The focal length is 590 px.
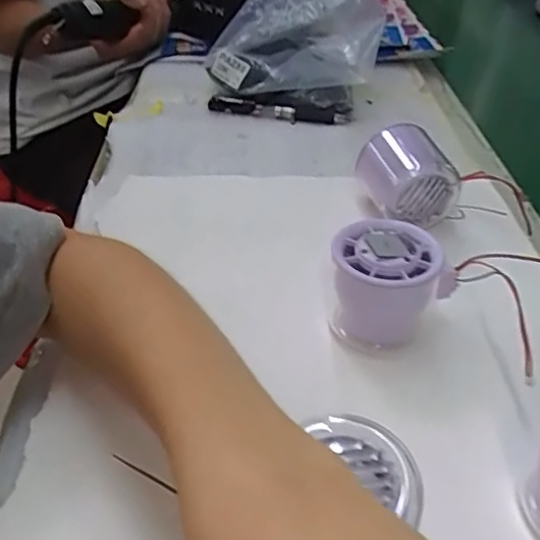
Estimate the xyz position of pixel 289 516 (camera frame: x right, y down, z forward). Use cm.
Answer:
(0.5, 5.7, 13.9)

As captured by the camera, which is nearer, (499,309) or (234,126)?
(499,309)

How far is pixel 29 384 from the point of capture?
1.015 feet

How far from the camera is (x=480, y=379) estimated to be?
31.2cm

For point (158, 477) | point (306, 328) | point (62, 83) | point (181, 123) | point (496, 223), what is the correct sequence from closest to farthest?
point (158, 477)
point (306, 328)
point (496, 223)
point (181, 123)
point (62, 83)

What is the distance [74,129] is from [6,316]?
27.82 inches

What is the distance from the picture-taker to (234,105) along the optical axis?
0.568 m

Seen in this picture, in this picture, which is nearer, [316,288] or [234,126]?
[316,288]

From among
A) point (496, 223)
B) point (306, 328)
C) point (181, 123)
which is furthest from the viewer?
point (181, 123)

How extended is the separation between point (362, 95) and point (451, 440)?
15.74 inches

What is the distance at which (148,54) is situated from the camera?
70.1 cm

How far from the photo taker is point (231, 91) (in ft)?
1.865

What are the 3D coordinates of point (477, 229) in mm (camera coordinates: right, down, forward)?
(152, -29, 427)

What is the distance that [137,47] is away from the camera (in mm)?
692

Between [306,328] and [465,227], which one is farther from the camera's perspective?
[465,227]

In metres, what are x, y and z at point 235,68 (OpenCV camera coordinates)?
(-0.033, -0.193, 0.562)

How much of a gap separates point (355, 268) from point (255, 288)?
0.367ft

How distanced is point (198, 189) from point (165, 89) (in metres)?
0.192

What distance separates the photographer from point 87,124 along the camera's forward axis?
892mm

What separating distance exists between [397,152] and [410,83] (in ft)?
0.927

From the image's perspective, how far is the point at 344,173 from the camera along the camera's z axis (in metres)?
0.448

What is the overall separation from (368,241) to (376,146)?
142mm

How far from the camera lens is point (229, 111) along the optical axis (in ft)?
1.868
